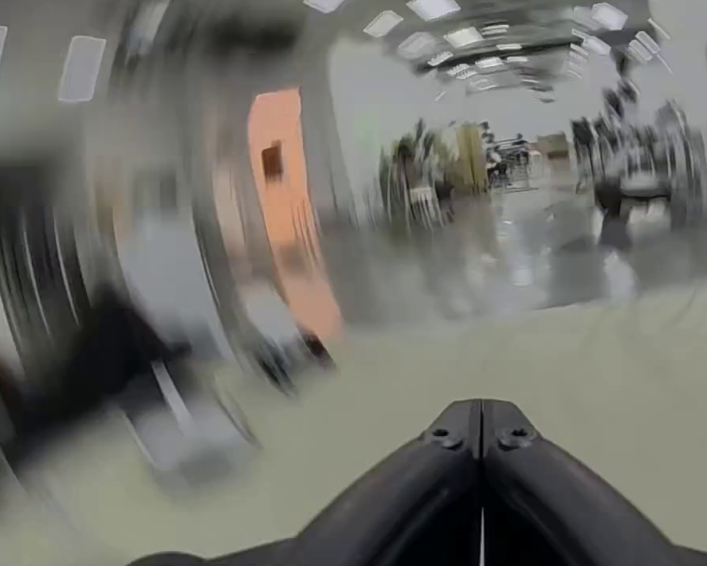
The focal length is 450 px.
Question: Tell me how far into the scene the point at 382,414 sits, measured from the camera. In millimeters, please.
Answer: I'd say 754 millimeters.

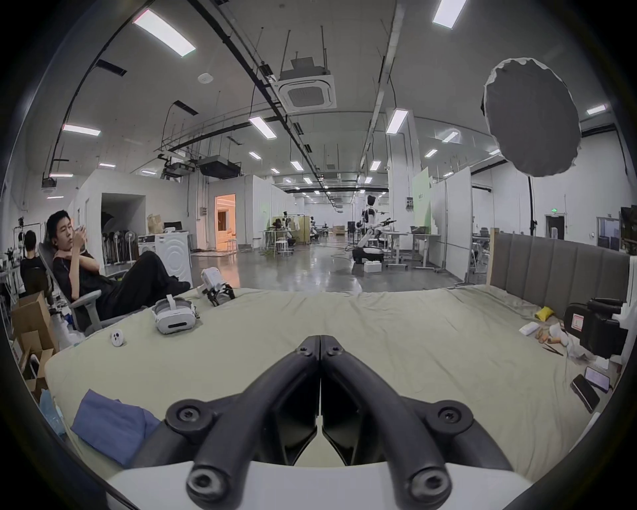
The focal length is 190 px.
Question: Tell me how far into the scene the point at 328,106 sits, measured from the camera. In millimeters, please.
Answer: I'd say 2888 millimeters.

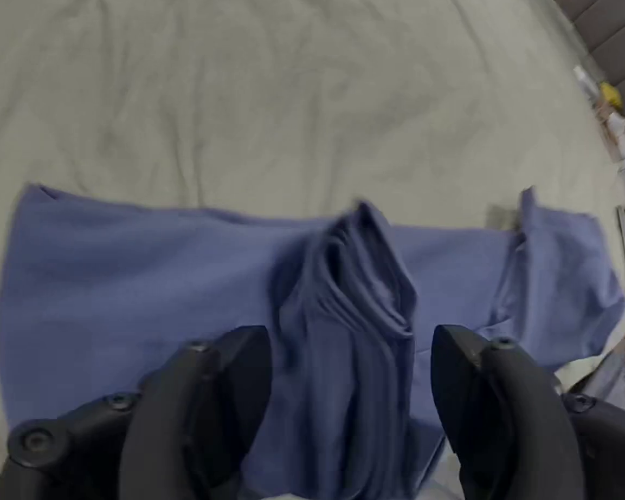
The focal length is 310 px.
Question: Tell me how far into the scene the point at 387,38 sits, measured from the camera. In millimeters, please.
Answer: I'd say 219 millimeters.

